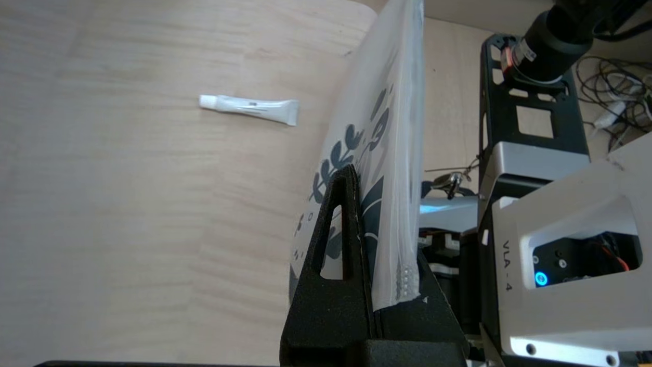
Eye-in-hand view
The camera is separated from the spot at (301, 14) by 32cm.
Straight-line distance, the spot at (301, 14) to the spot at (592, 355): 49cm.
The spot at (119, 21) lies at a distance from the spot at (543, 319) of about 48cm.
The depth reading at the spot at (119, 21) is 28cm.
